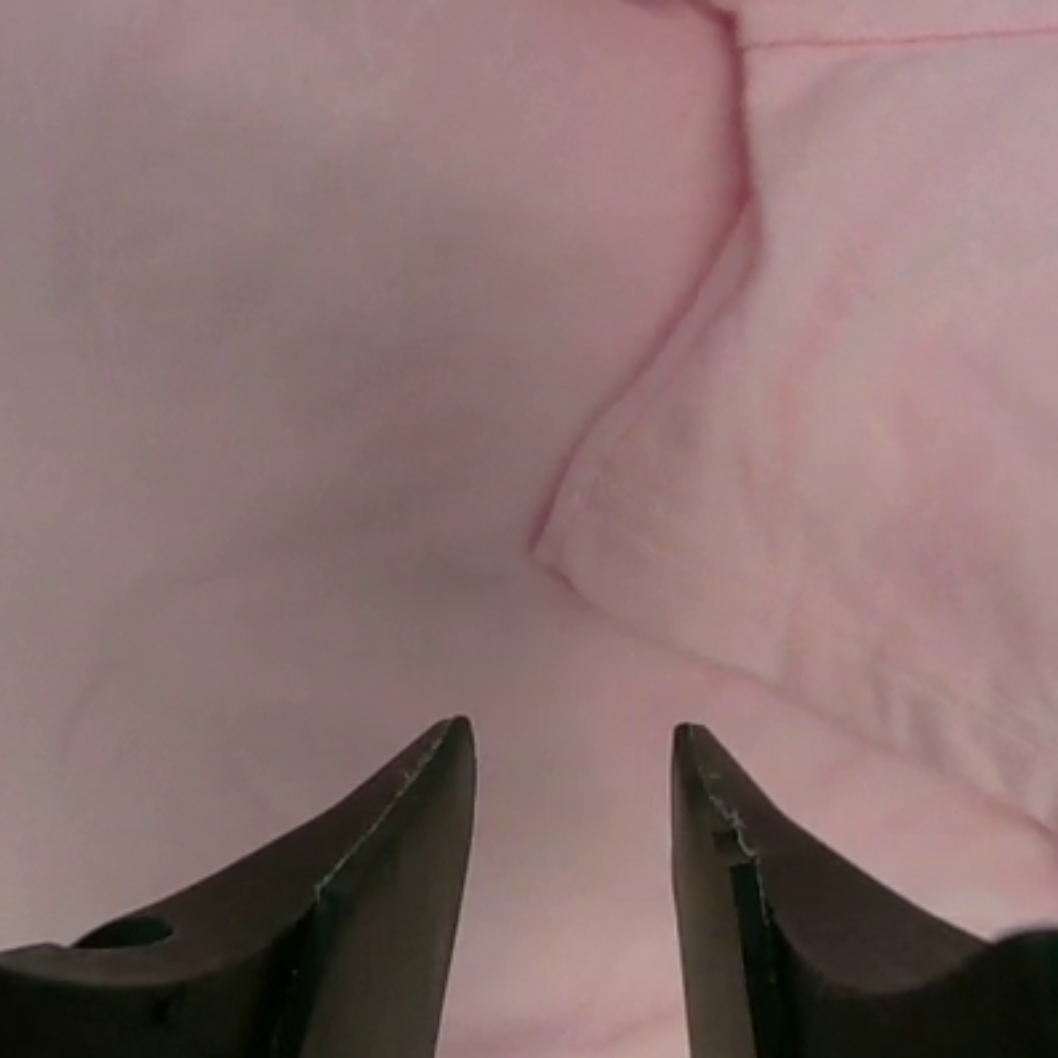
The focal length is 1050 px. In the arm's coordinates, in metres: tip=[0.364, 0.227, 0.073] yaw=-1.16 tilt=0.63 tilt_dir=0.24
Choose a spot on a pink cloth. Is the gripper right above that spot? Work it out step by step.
Pink cloth: pixel (206, 313)
Where the gripper would land: (548, 645)
Offset right in the image ~ -0.056 m
Offset up in the image ~ 0.061 m
Image right, in the arm's axes = (cos(yaw), sin(yaw)) = (cos(-1.16), sin(-1.16)) = (0.399, -0.917)
Image up, in the arm's axes = (-sin(yaw), cos(yaw)) = (0.917, 0.399)
Move = offset right * image right + offset up * image up = -0.056 * (0.399, -0.917) + 0.061 * (0.917, 0.399) = (0.034, 0.076) m
New position = tip + move = (0.364, 0.227) + (0.034, 0.076) = (0.398, 0.303) m
Length of the move = sqrt(0.034**2 + 0.076**2) = 0.083 m
Lined up (within 0.02 m)? 0.083 >= 0.02, so no
